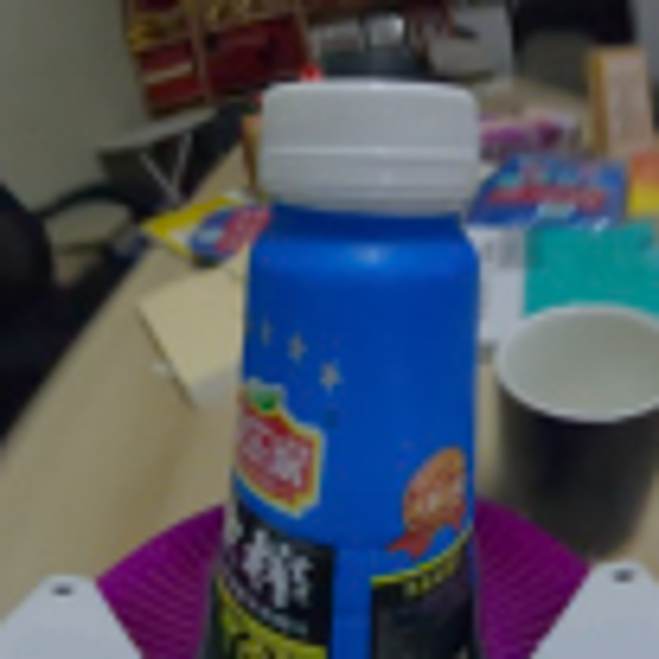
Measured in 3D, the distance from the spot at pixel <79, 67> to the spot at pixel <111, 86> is 0.33 m.
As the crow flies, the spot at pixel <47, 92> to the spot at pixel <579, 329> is 2.48 m.
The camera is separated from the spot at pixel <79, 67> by 2.29 m.
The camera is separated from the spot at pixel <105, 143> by 2.52 m.
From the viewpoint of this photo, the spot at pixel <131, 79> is 2.84 m away.
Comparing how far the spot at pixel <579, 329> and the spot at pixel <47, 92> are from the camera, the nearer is the spot at pixel <579, 329>.
